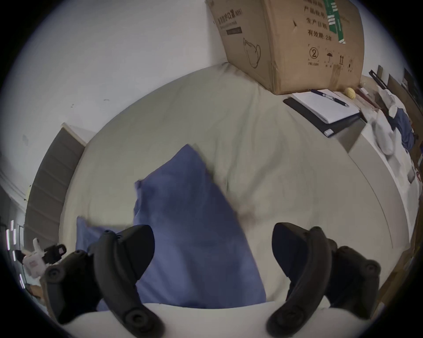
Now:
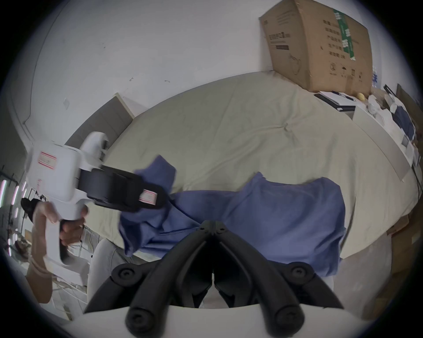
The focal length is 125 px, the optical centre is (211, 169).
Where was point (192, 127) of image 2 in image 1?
[112, 191]
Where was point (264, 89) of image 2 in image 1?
[205, 100]
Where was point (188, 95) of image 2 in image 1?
[125, 116]
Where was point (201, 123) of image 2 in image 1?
[119, 187]
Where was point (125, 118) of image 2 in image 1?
[76, 149]
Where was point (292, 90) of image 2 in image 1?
[249, 96]
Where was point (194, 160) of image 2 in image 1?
hidden
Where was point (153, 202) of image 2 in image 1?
moved
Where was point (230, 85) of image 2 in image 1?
[167, 96]
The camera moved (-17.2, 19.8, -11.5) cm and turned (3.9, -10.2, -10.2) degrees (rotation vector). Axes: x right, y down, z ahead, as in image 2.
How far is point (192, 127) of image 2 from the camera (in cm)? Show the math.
Match in image 1: (112, 191)
Lens distortion: too large to triangulate
Depth by eye ≈ 44.8 cm
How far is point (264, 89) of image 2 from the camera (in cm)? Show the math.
Match in image 1: (205, 100)
Lens distortion: too large to triangulate
Depth by eye ≈ 49.6 cm
